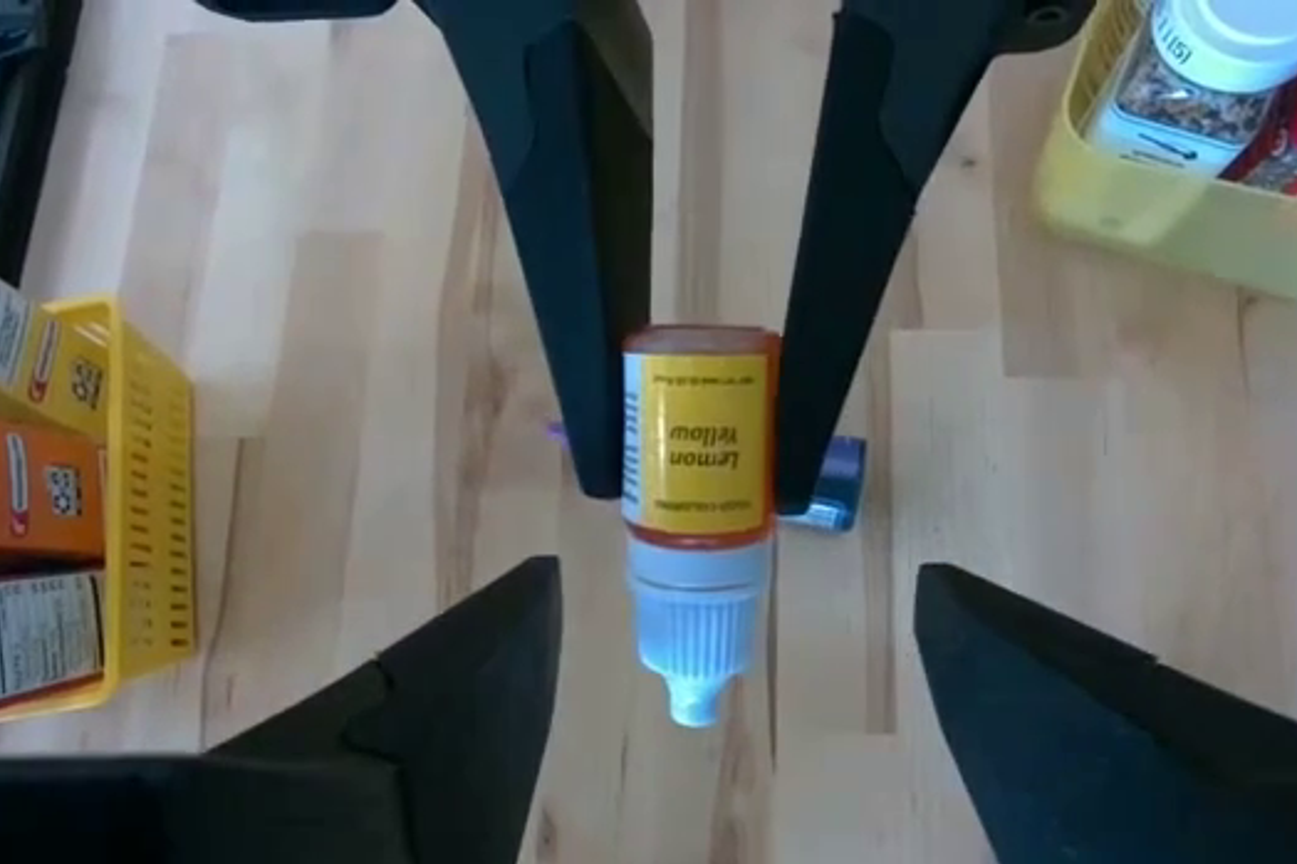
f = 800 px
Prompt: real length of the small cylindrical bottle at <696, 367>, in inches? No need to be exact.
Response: 2 inches.

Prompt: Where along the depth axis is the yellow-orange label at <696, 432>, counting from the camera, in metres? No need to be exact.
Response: 0.09 metres.

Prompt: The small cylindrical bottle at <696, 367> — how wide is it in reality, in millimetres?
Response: 17 millimetres.

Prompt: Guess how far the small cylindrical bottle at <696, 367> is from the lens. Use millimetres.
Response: 85 millimetres.

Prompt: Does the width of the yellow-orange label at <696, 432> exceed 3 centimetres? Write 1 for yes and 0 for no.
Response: 0

